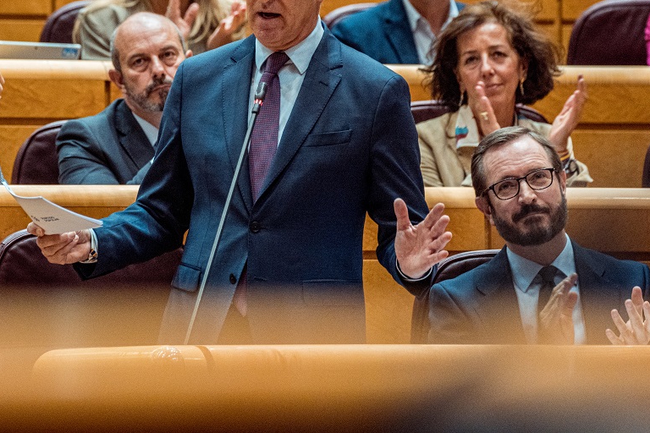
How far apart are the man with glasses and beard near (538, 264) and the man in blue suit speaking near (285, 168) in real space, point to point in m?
0.67
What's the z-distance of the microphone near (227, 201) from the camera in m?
3.38
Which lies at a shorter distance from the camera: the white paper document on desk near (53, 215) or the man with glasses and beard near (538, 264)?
white paper document on desk
